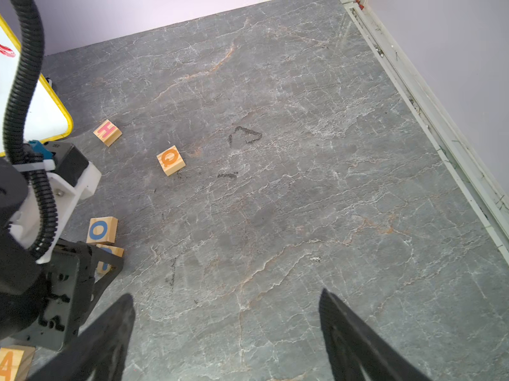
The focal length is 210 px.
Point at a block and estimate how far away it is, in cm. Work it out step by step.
Position in the image: (170, 159)
Edge pixels: (165, 151), (177, 171)
Size in the image = √((177 - 165)² + (171 - 151)²) = 23 px
True size ≈ 3.3 cm
Depth = focal length × true size / size in the image = 210 × 3.3 / 23 = 30.1 cm
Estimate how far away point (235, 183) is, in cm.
29.1
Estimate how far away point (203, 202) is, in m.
0.285
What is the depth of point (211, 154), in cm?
31.4
